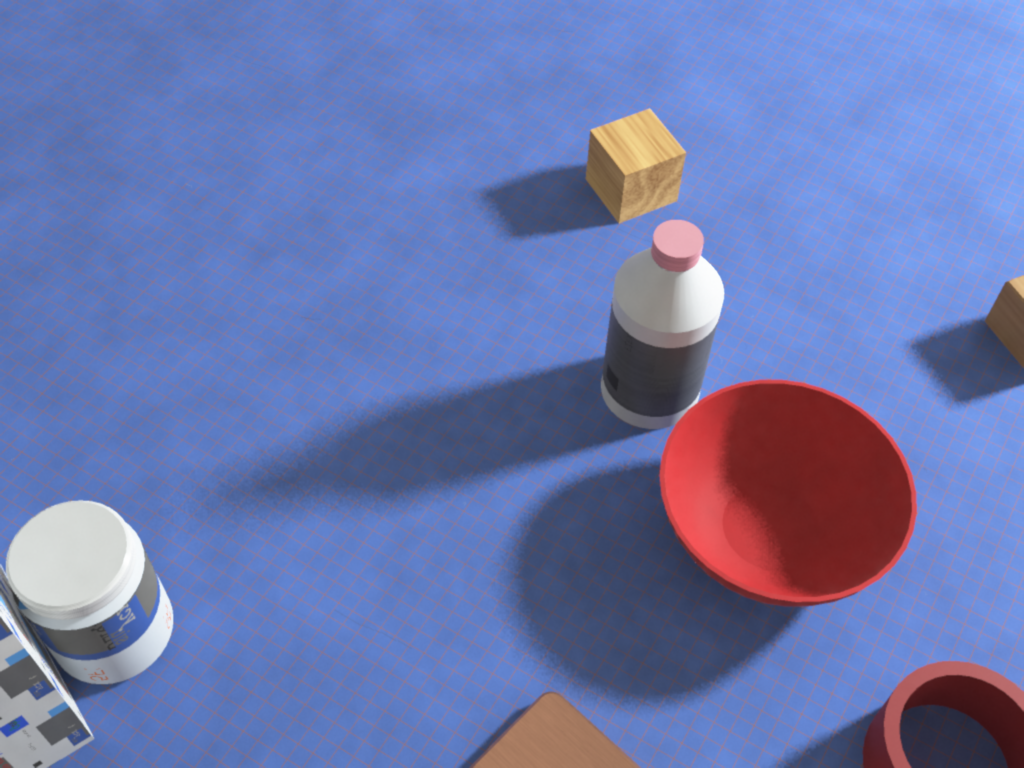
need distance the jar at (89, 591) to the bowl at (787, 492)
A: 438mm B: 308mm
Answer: A
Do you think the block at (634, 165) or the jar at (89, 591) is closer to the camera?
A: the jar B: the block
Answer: A
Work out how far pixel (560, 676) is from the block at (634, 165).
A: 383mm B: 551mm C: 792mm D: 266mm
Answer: A
